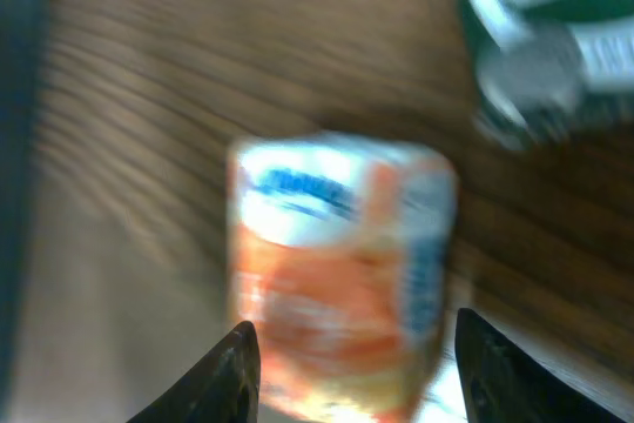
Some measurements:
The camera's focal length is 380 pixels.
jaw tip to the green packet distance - 8 centimeters.
